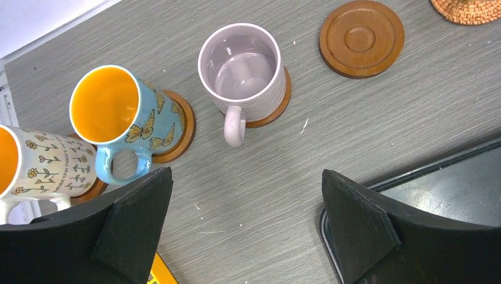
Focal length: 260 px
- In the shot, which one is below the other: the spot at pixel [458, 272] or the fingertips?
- The spot at pixel [458, 272] appears below the fingertips in the shot.
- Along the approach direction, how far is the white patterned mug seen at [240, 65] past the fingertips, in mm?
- Looks like 235 mm.
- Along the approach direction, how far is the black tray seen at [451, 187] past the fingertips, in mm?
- Looks like 75 mm.
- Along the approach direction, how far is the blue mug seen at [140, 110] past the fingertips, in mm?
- Looks like 110 mm.
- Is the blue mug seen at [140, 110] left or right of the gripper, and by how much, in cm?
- About 11.0 cm left, I think.
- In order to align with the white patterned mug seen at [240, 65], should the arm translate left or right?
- Left, as far as I can tell.
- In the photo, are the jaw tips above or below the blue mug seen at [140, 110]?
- The jaw tips appear below the blue mug seen at [140, 110] in the photo.
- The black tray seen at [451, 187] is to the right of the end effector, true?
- yes
